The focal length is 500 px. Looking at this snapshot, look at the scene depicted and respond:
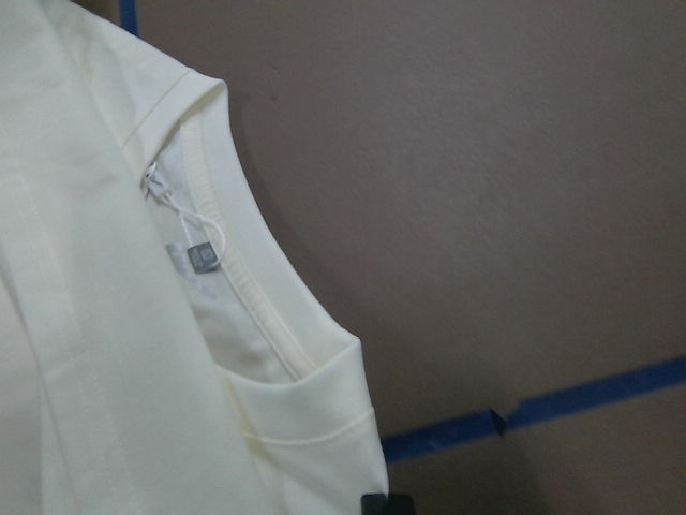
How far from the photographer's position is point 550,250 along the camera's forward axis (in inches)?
8.64

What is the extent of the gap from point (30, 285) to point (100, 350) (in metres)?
0.047

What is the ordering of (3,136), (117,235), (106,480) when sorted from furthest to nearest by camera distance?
(3,136) → (117,235) → (106,480)

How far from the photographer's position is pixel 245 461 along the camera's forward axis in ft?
0.611

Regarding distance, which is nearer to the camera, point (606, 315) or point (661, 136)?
point (606, 315)

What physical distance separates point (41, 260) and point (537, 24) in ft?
0.901

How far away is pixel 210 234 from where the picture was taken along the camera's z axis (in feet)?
0.760

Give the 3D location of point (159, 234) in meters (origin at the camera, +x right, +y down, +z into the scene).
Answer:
(-0.086, -0.010, 0.229)

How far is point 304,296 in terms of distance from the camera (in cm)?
21.2

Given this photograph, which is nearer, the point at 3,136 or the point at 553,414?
the point at 553,414

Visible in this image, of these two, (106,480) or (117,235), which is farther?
(117,235)

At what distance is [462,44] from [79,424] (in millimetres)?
256

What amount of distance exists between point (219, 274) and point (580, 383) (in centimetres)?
15.9

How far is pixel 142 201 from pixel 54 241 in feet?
0.139

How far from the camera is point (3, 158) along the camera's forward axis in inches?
9.51

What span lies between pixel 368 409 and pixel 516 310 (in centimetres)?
8.0

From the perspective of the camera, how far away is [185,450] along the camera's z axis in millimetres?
188

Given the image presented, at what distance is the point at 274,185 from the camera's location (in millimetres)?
246

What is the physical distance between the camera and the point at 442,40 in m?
0.268

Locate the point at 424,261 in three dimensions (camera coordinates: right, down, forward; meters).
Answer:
(0.036, 0.002, 0.224)

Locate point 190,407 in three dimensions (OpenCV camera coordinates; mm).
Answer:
(-60, 59, 193)

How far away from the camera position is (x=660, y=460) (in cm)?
18.4

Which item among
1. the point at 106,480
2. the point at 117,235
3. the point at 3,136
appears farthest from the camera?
the point at 3,136
